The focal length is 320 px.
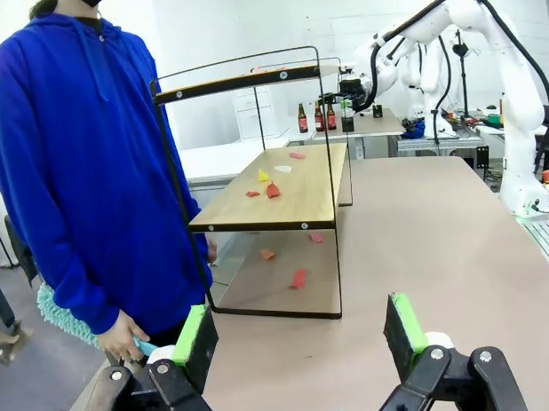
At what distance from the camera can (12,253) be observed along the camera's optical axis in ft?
8.04

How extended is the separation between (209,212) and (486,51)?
4183 millimetres

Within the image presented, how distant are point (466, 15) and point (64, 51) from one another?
3.237ft

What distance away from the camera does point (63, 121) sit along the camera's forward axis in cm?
46.6

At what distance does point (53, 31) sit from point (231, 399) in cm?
66.7

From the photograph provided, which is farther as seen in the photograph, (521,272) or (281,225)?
(521,272)

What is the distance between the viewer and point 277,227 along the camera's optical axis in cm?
40.0

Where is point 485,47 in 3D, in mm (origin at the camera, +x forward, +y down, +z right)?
(3013, -1951, 2568)

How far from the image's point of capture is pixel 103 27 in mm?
536

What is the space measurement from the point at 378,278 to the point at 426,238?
0.538 feet

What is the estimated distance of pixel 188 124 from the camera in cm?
218.3

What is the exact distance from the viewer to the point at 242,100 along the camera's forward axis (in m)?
2.19

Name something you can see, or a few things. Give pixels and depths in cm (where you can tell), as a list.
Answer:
- teal fluffy duster (66,317)
- shelf (283,193): 48.5 cm
- blue hoodie (80,153): 50.0 cm

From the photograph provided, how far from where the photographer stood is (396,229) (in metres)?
0.65

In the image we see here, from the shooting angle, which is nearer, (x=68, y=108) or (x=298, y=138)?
(x=68, y=108)

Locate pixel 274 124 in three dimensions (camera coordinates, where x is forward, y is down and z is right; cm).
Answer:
(221.9, -56.6, -0.3)

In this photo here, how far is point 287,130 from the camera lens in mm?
2416

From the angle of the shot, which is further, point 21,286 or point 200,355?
point 21,286
